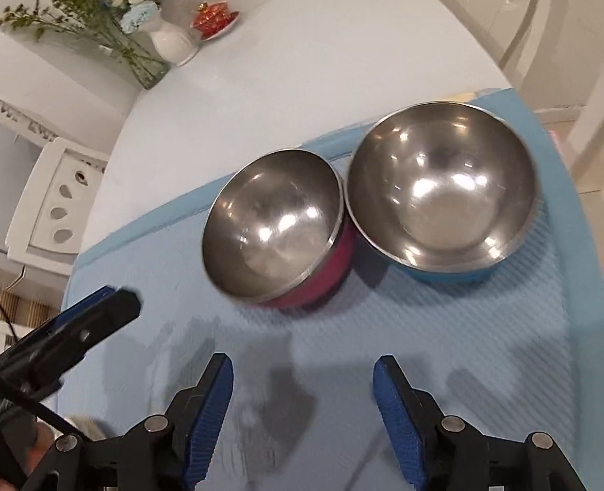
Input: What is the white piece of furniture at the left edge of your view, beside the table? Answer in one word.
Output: Chair
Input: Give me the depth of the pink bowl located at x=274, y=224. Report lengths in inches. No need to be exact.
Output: 10
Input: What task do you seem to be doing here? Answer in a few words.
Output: Handling or stacking metal bowls
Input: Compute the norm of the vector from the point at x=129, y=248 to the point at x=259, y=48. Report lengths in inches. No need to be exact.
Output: 16
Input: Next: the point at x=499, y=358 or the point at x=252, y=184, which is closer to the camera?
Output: point at x=499, y=358
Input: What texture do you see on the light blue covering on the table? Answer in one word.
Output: Ribbed
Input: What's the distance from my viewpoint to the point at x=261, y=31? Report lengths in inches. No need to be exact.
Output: 21
